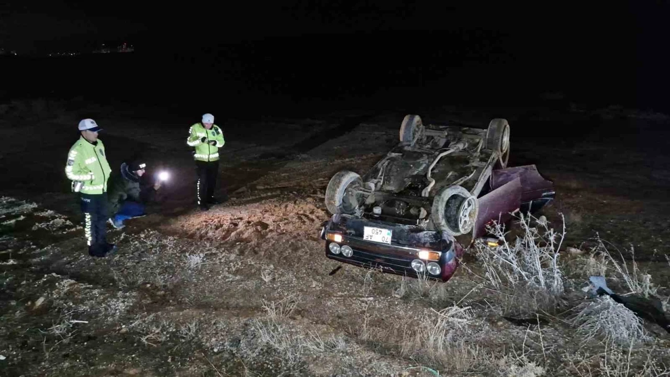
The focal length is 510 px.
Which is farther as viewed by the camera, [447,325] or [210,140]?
[210,140]

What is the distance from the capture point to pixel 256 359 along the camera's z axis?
4379 millimetres

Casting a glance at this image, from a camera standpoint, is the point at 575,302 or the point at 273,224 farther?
the point at 273,224

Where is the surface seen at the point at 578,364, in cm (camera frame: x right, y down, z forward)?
(201, 145, 424)

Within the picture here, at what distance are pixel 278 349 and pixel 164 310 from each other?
4.57 ft

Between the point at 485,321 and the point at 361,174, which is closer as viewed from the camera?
the point at 485,321

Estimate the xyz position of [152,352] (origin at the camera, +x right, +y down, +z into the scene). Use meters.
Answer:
(-1.59, 1.43, 4.48)

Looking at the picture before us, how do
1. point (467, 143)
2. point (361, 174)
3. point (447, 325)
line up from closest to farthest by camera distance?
point (447, 325)
point (467, 143)
point (361, 174)

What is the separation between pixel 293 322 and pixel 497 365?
73.7 inches

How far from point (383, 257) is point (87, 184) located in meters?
3.64

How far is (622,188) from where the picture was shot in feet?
29.9

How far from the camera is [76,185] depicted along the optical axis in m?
6.11

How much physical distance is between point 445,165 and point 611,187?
13.9 ft

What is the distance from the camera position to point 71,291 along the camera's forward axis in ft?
18.2

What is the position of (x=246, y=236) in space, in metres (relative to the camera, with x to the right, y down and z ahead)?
(-1.23, 0.67, 7.12)

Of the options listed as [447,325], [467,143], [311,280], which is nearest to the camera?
[447,325]

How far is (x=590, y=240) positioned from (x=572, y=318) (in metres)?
2.31

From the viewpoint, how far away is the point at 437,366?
14.0 ft

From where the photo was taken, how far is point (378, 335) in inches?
186

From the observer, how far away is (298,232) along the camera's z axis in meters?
7.23

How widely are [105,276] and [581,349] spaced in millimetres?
5020

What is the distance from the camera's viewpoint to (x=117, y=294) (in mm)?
5496

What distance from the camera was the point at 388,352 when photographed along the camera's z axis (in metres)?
4.47
